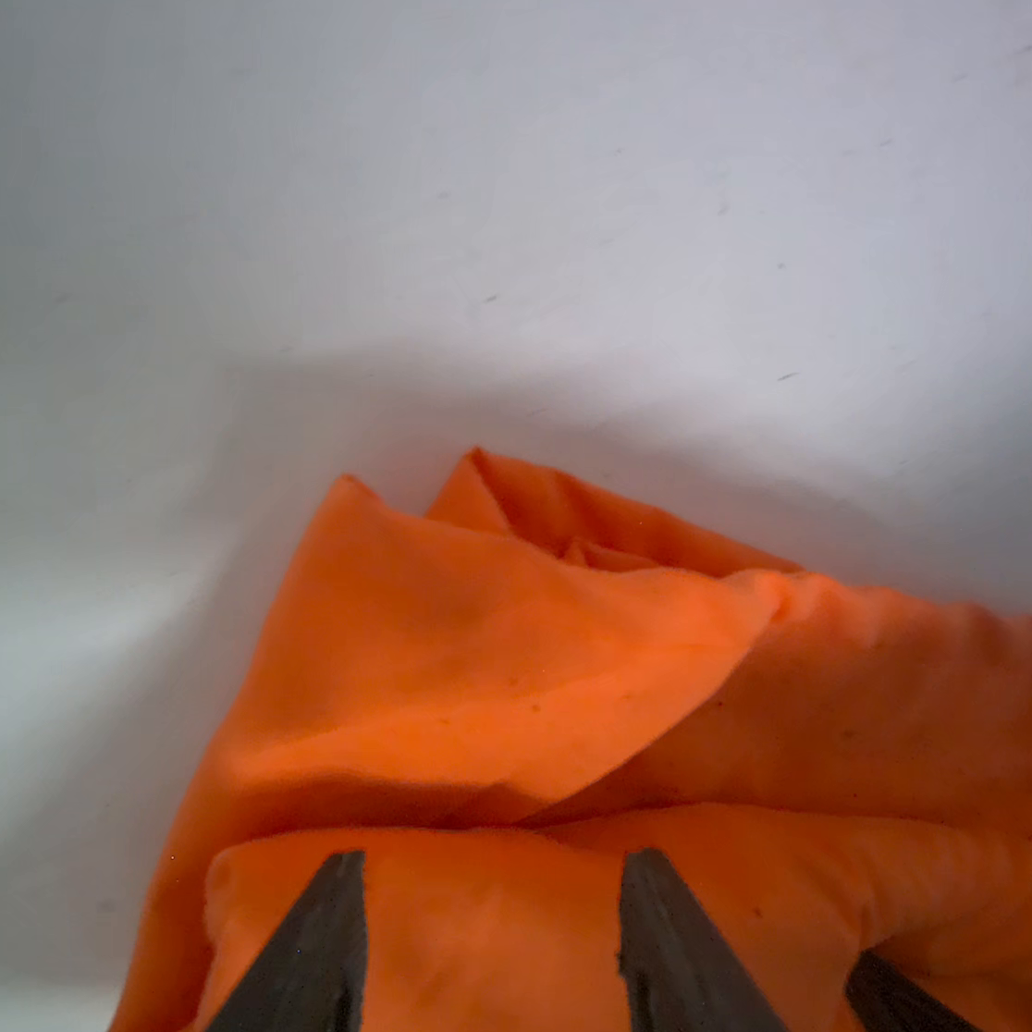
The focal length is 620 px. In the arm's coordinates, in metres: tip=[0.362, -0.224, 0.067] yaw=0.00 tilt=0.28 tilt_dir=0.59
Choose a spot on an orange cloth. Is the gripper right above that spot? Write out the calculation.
Orange cloth: at (538, 667)
Where the gripper would land: (471, 760)
Gap right in the image ≈ 0.012 m
Gap up in the image ≈ 0.021 m
Image right, in the arm's axes = (cos(yaw), sin(yaw)) = (cos(0.00), sin(0.00)) = (1.000, 0.000)
Image up, in the arm's axes = (-sin(yaw), cos(yaw)) = (0.000, 1.000)
Move = gap right × image right + gap up × image up = 0.012 × (1.000, 0.000) + 0.021 × (0.000, 1.000) = (0.012, 0.021) m
New position = tip + move = (0.362, -0.224) + (0.012, 0.021) = (0.374, -0.203) m
Distance to move = √(0.012² + 0.021²) = 0.024 m
Lined up (within 0.02 m)? 0.024 ≥ 0.02, so no
